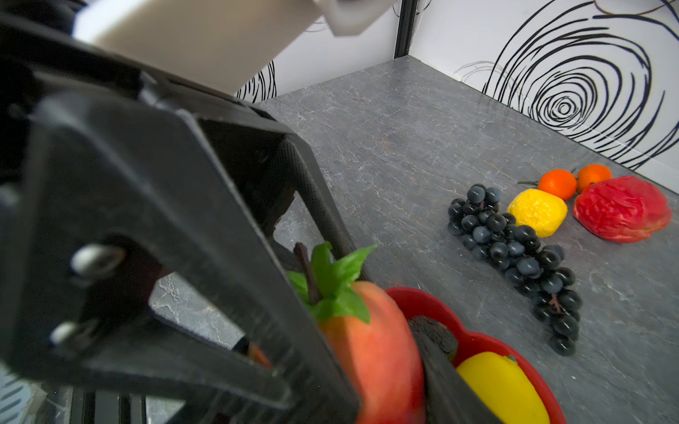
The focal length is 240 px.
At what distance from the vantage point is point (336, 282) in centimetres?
8.1

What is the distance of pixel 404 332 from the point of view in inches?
2.85

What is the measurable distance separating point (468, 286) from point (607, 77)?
0.441m

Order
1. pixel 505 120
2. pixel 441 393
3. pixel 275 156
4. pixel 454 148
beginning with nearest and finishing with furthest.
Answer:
pixel 441 393
pixel 275 156
pixel 454 148
pixel 505 120

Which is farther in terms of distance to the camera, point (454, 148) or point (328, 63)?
point (328, 63)

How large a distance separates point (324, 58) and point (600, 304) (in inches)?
26.39

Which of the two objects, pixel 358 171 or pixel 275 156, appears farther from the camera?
pixel 358 171

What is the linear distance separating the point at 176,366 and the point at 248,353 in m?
0.029

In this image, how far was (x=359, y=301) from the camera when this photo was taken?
0.240ft

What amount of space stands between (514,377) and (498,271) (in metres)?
0.148

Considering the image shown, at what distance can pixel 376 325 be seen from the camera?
0.068 m

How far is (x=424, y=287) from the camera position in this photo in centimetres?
27.8

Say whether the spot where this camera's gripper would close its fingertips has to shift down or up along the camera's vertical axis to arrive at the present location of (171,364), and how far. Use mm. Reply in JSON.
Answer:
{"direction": "up", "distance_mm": 16}

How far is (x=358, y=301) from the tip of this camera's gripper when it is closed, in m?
0.034

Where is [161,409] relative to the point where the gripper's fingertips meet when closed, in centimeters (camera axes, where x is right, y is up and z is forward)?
(-15.8, -12.0, 12.3)

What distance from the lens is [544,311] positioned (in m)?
0.240

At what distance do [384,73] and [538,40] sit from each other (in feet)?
1.007

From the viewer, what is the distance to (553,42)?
44.5 centimetres

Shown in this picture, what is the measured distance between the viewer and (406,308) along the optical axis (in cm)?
22.6

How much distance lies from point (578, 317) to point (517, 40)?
51.6 cm

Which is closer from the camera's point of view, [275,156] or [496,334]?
[275,156]

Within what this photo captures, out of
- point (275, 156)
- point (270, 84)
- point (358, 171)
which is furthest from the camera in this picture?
point (270, 84)

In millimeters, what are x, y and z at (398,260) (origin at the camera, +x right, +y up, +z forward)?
(83, -58, 300)

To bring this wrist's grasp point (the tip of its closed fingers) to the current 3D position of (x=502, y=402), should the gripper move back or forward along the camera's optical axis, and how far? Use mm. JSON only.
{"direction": "forward", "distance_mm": 60}

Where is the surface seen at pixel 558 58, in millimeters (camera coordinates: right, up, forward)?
(427, 269, 446)

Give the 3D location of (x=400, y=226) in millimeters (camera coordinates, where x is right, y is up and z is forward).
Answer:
(94, -20, 330)

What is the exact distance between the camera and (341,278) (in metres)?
0.080
